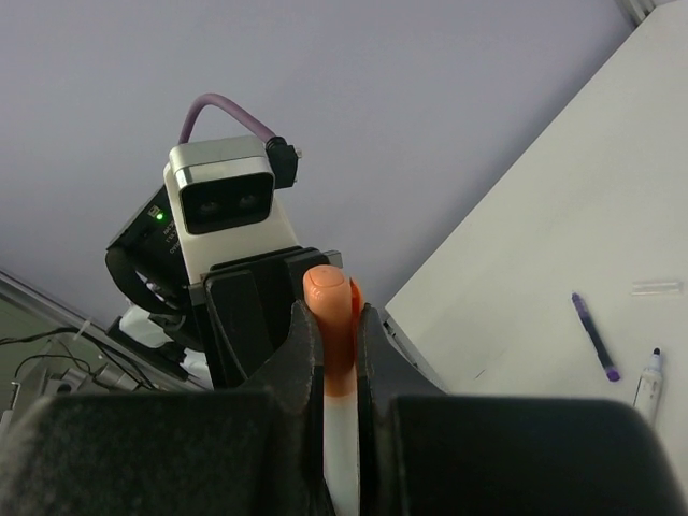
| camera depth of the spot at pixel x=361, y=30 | 64.0 centimeters |
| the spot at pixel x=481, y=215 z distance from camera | 71.4 centimeters |
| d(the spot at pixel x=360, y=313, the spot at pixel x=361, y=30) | 62.5 centimeters |
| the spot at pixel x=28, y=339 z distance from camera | 64.5 centimeters |
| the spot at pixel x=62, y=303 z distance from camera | 65.7 centimeters |
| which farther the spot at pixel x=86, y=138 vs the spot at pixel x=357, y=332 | the spot at pixel x=86, y=138 |
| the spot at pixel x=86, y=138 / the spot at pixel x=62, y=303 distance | 26.2 centimeters |
